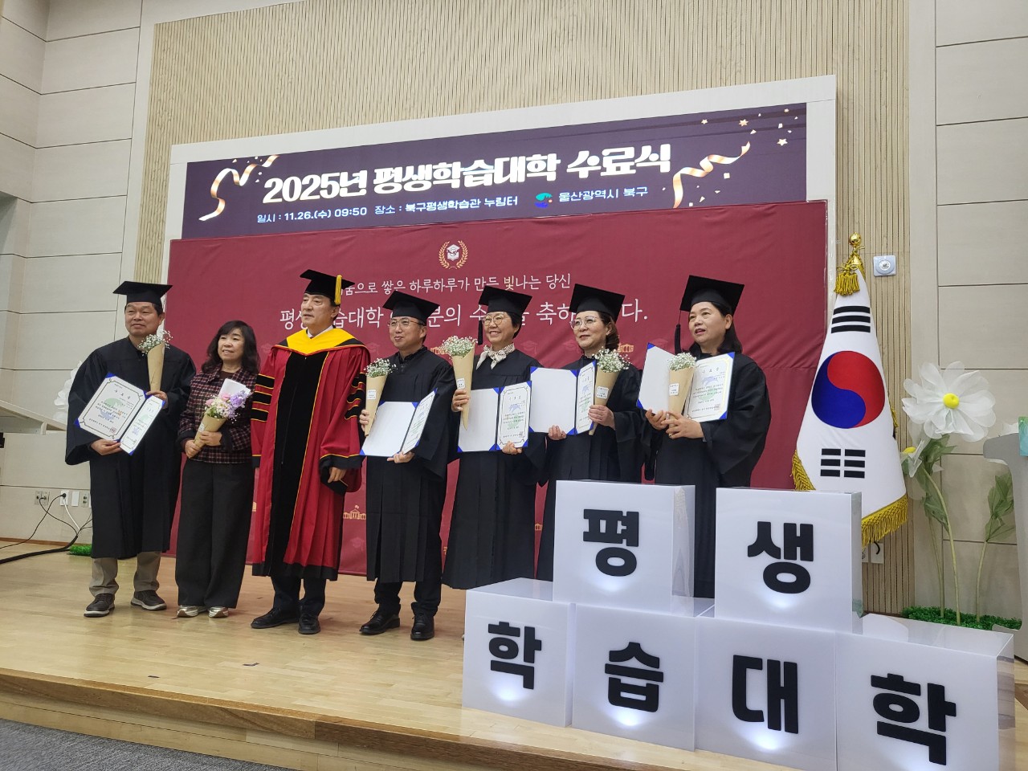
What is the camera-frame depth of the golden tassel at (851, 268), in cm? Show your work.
Edge pixels: (859, 233), (839, 296)
Physical size across the line of sight ≈ 37.4 cm
Size in pixels = √((859 − 839)² + (296 − 233)²) = 66 px
Focal length ≈ 770 px
Distance from the camera = focal length × physical size ÷ size in pixels = 770 × 37.4 ÷ 66 = 436.3 cm
